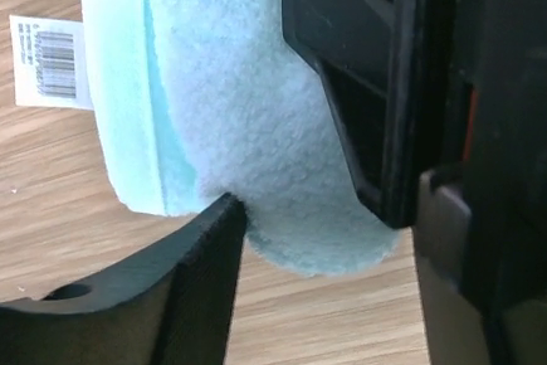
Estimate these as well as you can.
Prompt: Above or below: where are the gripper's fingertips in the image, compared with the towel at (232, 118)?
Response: The gripper's fingertips appear below the towel at (232, 118) in the image.

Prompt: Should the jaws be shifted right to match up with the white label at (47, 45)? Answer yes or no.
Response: no

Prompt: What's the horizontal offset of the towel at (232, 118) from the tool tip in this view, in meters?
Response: My estimate is 0.027 m left.

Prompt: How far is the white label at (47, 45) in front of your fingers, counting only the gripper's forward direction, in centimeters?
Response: Estimated 5.2 cm.

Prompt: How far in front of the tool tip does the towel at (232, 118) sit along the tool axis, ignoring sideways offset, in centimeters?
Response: 0.9 cm along the approach axis.

